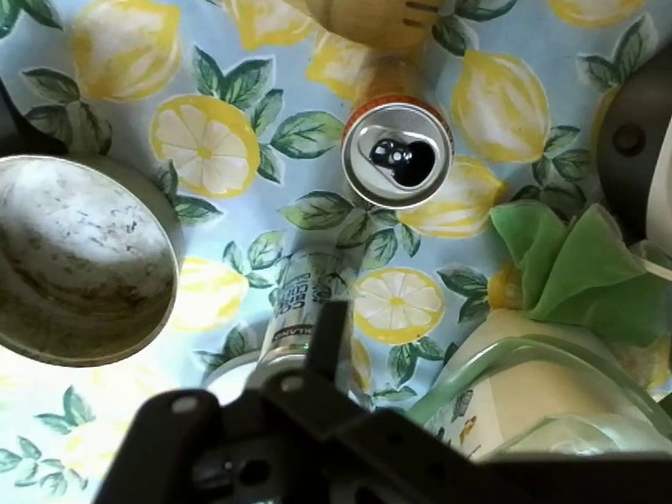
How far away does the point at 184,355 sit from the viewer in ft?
1.76

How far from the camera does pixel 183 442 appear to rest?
10.1cm

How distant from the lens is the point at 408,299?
50.1 centimetres

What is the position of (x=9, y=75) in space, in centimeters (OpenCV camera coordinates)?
(-22.3, -12.2, 44.3)

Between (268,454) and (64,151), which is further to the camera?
(64,151)

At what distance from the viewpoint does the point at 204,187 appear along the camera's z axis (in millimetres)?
470

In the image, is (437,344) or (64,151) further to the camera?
(437,344)

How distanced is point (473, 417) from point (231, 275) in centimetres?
22.3

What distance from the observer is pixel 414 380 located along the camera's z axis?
53.3 centimetres

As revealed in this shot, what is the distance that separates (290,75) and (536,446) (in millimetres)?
291

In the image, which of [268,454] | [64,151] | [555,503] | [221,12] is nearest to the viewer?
[555,503]

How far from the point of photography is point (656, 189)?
15.79 inches

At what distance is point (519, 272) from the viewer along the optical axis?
0.48 m

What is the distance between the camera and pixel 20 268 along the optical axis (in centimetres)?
50.6

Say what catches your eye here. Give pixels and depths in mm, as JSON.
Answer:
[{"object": "white bin", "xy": [540, 387], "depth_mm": 357}, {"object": "brown can", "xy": [398, 151], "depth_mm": 292}]

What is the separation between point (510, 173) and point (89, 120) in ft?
1.02

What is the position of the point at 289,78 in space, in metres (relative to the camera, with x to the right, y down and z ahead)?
(-0.032, -0.122, 0.430)

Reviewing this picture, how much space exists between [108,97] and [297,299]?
0.20 metres
